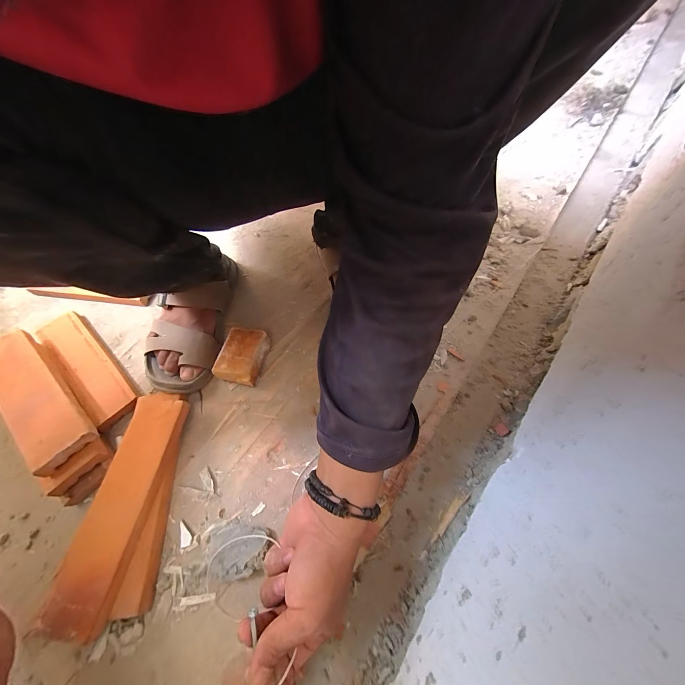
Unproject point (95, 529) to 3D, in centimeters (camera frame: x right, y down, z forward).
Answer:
(-25.6, 19.4, 29.7)

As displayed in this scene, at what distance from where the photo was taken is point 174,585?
29.8cm

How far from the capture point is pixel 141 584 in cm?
28.8

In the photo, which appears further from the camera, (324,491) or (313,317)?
(313,317)

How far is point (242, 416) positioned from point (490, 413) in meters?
0.328

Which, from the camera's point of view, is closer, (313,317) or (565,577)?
(565,577)

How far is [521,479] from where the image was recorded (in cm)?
19.1

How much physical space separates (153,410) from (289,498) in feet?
0.660

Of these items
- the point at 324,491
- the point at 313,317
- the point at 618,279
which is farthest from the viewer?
the point at 313,317

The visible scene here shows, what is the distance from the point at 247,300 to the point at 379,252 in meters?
0.343

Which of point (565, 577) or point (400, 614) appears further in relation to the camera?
point (400, 614)

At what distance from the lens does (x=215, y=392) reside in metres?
0.407

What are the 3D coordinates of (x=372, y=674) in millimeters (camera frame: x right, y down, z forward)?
(28, 304, 264)

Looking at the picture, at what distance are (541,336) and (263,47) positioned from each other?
1.492 ft

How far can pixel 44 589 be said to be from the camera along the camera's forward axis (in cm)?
30.8

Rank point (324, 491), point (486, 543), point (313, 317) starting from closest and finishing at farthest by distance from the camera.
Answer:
1. point (486, 543)
2. point (324, 491)
3. point (313, 317)

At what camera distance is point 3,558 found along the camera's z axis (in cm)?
32.0

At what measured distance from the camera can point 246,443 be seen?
0.368 metres

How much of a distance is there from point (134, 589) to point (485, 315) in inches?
20.98

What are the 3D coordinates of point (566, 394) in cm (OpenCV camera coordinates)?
(16.3, 3.8, 21.0)

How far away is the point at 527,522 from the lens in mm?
153

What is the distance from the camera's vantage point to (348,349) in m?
0.220

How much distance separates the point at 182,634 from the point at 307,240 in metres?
0.565
